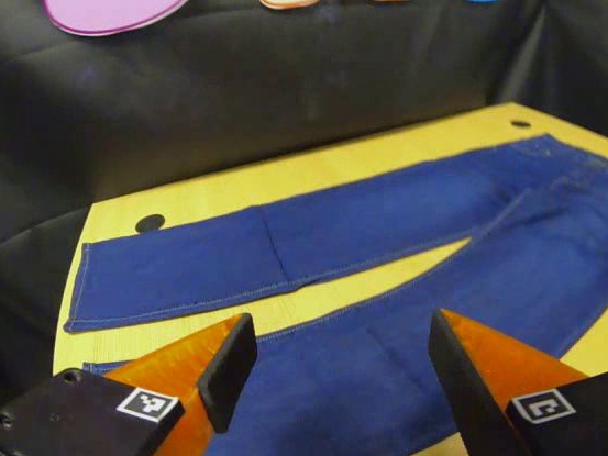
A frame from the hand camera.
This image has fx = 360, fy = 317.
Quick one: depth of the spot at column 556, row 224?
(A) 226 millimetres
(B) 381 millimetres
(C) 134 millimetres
B
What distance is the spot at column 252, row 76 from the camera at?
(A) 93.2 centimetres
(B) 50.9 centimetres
B
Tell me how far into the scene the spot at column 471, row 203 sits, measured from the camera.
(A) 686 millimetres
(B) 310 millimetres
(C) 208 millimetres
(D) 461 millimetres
D
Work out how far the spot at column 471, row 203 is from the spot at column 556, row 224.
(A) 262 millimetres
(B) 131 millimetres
B
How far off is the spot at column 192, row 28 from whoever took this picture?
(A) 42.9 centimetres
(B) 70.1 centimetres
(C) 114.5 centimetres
A
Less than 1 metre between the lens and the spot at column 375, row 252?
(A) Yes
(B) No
A
